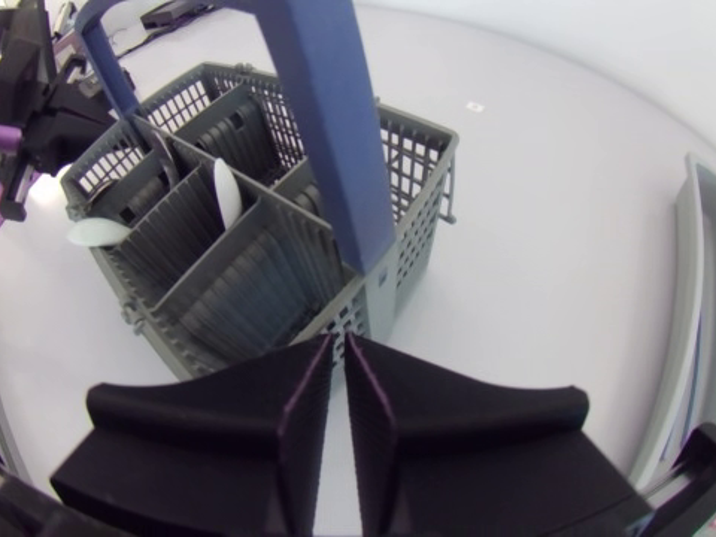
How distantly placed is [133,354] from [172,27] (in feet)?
2.970

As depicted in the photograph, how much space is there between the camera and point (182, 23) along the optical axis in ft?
2.152

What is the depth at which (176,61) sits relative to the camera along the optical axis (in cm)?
50.6

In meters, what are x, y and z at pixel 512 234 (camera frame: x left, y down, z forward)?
(-0.123, -0.026, 0.251)

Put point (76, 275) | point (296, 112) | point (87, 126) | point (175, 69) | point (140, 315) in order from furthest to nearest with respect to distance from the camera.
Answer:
point (175, 69), point (76, 275), point (87, 126), point (140, 315), point (296, 112)

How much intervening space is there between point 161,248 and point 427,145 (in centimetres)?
14.5

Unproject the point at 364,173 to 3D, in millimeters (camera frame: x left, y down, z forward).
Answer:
(-2, -23, 81)

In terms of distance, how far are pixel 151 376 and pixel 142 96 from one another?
0.501 metres

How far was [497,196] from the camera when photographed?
10.65 inches

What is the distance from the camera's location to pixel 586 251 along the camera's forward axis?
0.237m

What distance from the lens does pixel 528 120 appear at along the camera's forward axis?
1.051 feet

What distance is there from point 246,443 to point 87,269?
14.07 inches

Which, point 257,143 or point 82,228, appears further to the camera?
point 257,143

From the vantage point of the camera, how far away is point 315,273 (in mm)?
158

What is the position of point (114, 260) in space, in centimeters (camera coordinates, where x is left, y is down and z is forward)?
(11.5, -0.2, 13.1)

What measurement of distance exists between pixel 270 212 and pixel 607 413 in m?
0.251

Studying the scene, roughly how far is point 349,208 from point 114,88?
0.699 ft

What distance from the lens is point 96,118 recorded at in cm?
18.5

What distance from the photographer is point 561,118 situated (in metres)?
0.321

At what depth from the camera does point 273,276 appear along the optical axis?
0.527 ft

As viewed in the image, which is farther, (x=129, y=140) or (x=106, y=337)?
(x=106, y=337)

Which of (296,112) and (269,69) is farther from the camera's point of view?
(269,69)

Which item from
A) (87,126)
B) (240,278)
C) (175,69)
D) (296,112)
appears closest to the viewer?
(296,112)
